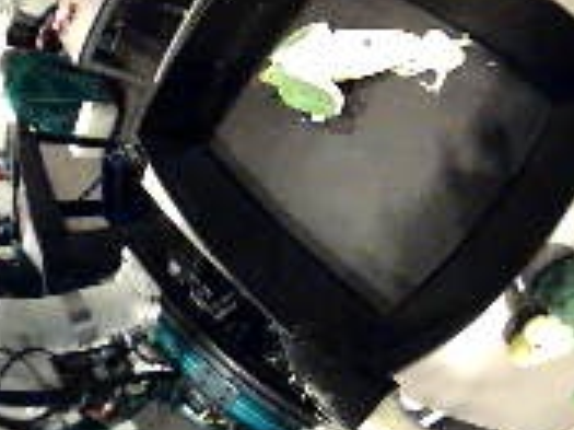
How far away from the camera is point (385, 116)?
0.893ft

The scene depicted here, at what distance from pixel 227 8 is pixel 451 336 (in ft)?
1.358

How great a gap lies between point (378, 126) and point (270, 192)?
18.0cm

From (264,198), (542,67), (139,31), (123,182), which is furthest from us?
(139,31)

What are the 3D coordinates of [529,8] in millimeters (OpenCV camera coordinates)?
(204, -168, 93)

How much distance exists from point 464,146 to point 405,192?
0.092 meters

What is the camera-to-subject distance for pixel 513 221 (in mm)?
169

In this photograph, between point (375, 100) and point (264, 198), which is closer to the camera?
point (375, 100)

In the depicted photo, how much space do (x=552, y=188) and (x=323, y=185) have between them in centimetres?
26.0

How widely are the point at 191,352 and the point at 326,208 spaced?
38.0cm

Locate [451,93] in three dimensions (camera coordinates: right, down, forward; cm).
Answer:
(19.5, -14.0, 22.8)

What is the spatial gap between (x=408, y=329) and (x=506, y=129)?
0.254m

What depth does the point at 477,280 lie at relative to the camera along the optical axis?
177mm

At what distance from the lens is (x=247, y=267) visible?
0.267 meters

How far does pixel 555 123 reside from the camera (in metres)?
0.153

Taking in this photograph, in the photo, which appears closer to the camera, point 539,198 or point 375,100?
point 539,198

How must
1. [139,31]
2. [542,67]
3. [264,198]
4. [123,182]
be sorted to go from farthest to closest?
[139,31] > [123,182] > [264,198] > [542,67]

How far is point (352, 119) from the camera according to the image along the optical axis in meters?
0.293

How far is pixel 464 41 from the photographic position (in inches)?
7.78

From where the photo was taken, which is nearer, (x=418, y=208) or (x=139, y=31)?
(x=418, y=208)

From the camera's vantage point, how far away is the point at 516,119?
195 millimetres

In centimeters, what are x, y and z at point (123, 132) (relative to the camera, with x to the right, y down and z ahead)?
(-131.8, -56.3, 172.4)

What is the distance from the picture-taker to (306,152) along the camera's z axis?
330mm
